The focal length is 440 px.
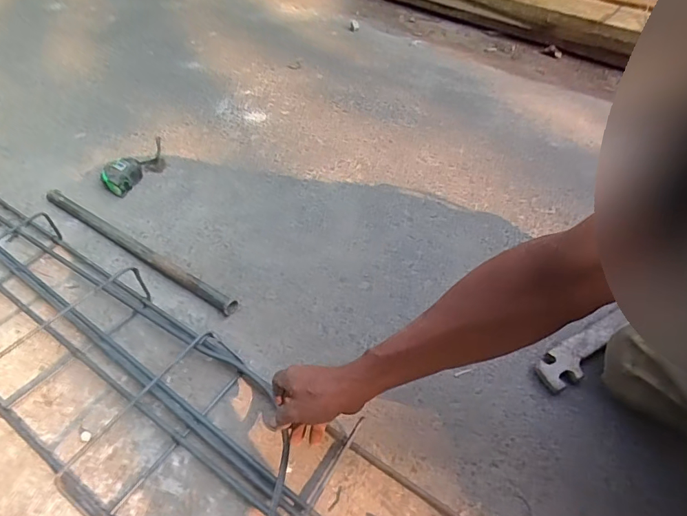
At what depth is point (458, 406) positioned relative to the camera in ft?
1.95

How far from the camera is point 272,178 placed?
2.986 feet

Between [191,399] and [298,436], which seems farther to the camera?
[191,399]

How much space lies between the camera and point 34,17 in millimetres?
1465

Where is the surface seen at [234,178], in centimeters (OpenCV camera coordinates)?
(-22.5, -16.4, 91.0)

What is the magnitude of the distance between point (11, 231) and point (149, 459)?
21.79 inches

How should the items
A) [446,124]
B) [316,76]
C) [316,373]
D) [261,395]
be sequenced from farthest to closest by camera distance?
[316,76], [446,124], [261,395], [316,373]

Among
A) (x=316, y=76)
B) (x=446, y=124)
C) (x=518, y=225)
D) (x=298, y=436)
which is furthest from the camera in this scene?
(x=316, y=76)

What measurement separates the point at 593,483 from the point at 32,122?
4.397 feet

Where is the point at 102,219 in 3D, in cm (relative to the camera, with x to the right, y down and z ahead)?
(-45.3, -7.3, 83.3)

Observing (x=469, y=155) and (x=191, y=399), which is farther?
(x=469, y=155)

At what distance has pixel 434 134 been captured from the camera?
1016 millimetres

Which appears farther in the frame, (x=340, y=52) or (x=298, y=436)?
(x=340, y=52)

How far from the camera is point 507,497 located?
524mm

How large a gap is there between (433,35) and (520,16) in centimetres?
27.5

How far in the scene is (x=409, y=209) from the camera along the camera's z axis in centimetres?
84.9

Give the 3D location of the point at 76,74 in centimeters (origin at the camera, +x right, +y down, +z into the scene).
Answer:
(-75.1, -51.7, 124.5)

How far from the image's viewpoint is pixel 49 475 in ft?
1.79

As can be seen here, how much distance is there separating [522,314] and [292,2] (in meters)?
1.55

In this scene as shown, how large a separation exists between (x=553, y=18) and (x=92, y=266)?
1.44 meters

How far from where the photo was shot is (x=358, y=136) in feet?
3.30

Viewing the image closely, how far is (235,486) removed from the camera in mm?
523

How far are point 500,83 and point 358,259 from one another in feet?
2.50
